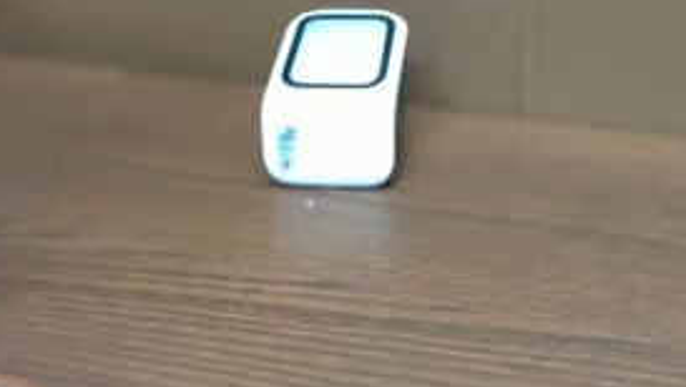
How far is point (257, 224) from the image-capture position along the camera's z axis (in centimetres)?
51.9

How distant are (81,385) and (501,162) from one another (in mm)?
313

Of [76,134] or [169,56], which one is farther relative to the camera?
[169,56]

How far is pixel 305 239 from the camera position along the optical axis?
49.9 cm

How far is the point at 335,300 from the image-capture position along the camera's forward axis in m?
0.444

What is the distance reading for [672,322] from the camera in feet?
1.321

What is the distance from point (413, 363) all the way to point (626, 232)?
0.172 m

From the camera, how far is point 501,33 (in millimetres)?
623

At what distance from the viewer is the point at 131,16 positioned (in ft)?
2.581

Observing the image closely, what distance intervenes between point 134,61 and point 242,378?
0.494m

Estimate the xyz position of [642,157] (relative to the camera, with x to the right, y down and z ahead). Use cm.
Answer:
(21.5, -2.6, 56.7)

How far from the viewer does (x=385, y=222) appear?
1.675 feet

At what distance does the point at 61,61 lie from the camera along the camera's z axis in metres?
0.852

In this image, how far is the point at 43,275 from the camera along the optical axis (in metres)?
0.487

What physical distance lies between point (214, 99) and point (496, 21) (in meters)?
0.254

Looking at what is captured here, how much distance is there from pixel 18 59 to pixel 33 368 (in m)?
0.526

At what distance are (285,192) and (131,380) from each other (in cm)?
19.1

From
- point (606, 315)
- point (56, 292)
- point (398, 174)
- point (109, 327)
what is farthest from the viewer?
point (398, 174)

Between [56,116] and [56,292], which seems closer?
[56,292]

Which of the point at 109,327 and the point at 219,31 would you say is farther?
the point at 219,31

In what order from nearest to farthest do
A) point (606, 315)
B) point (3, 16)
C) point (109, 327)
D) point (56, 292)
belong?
1. point (606, 315)
2. point (109, 327)
3. point (56, 292)
4. point (3, 16)

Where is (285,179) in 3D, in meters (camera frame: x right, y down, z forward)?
(-0.037, -0.010, 0.556)

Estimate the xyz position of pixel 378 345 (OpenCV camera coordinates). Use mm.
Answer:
(19, 74, 407)
